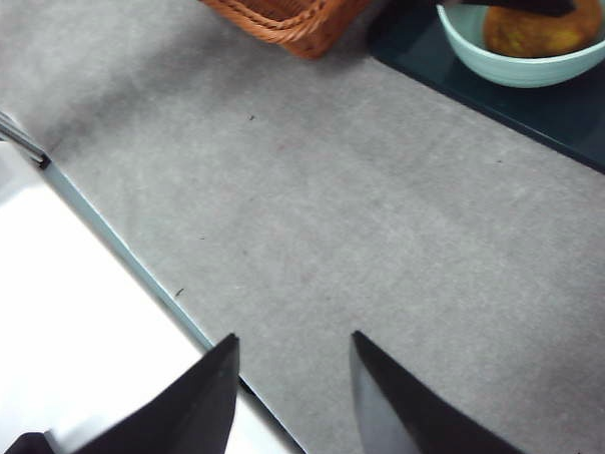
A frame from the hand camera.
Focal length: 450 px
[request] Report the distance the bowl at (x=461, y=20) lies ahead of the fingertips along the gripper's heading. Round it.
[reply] 24 cm ahead.
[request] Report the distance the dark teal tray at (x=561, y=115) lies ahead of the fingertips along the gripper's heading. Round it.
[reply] 20 cm ahead.
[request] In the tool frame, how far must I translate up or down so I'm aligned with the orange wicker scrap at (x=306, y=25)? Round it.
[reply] It's 10 cm up.
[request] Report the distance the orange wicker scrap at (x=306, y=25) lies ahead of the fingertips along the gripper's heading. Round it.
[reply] 25 cm ahead.
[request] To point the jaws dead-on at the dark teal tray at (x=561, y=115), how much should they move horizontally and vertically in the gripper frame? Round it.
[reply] The gripper should go 18 cm to the right and 4 cm up.
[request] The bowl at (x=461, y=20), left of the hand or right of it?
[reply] It's right for the bowl at (x=461, y=20).
